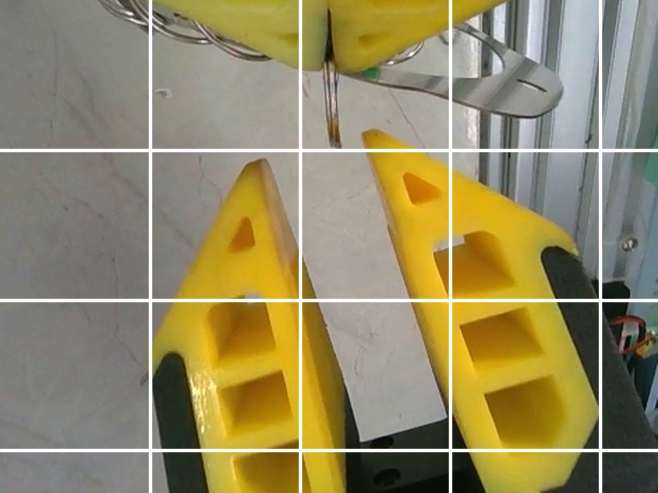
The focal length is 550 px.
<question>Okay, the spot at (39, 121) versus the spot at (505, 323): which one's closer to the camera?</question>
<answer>the spot at (505, 323)</answer>
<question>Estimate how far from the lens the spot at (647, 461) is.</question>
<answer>approx. 78 mm</answer>
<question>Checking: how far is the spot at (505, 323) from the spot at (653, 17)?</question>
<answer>approx. 264 mm</answer>
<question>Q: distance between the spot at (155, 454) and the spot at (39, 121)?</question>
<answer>approx. 259 mm</answer>
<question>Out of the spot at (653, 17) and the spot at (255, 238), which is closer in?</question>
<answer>the spot at (255, 238)</answer>
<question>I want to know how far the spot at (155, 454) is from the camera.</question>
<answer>approx. 414 mm</answer>
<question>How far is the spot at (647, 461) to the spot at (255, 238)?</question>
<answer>approx. 68 mm</answer>
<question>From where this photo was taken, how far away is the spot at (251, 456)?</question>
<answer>approx. 90 mm</answer>
